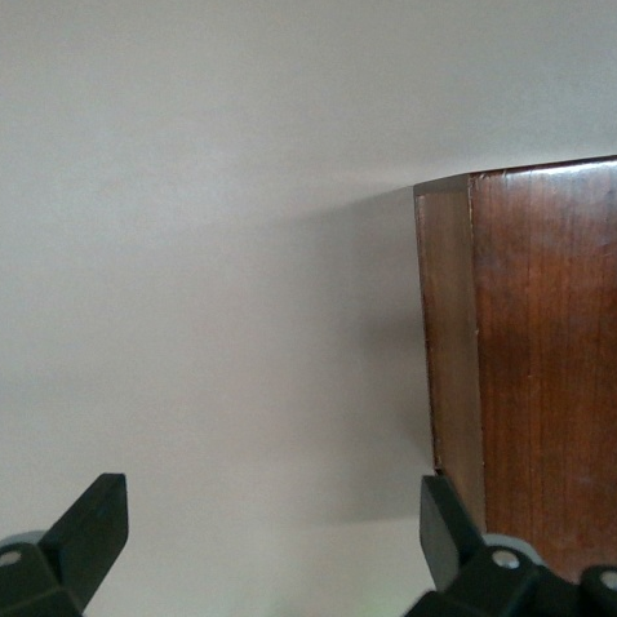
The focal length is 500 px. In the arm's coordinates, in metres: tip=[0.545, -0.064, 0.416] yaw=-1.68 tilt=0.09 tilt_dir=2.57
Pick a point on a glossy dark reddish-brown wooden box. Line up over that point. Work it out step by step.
Glossy dark reddish-brown wooden box: pixel (568, 271)
Going straight down, the gripper lands at: (310, 304)
Error right in the picture ≈ 0.191 m
Error up in the picture ≈ 0.053 m
Picture right, in the arm's axes = (cos(yaw), sin(yaw)) = (cos(-1.68), sin(-1.68)) = (-0.109, -0.994)
Picture up, in the arm's axes = (-sin(yaw), cos(yaw)) = (0.994, -0.109)
Move = error right · picture right + error up · picture up = 0.191 · (-0.109, -0.994) + 0.053 · (0.994, -0.109) = (0.032, -0.196) m
New position = tip + move = (0.545, -0.064) + (0.032, -0.196) = (0.577, -0.260) m
Distance to move = √(0.032² + (-0.196)²) = 0.199 m
Lined up before moving (within 0.02 m)? 0.199 ≥ 0.02, so no
